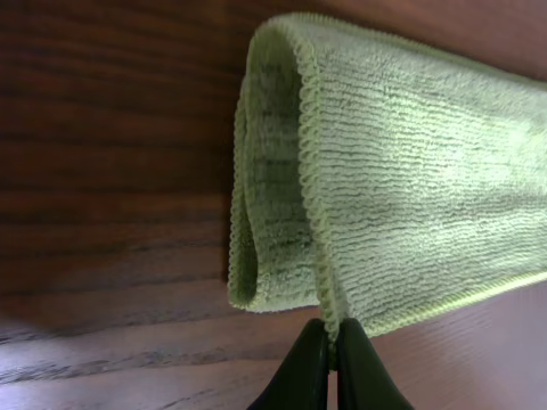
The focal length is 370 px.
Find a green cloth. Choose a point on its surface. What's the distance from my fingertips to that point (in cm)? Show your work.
Where the fingertips would meet: at (325, 336), depth ≈ 9.5 cm
Green cloth: at (449, 181), depth ≈ 17.2 cm
Ahead = object depth - fingertip depth = 17.2 - 9.5 = 7.7 cm
Right of the fingertips ≈ 5.7 cm
Down from the fingertips ≈ -4.5 cm
Total distance = √(ahead² + right² + down²) = √(7.7² + 5.7² + (-4.5)²) = 10.6 cm
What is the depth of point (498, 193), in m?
0.200
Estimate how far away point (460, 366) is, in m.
0.240
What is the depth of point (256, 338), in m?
0.142
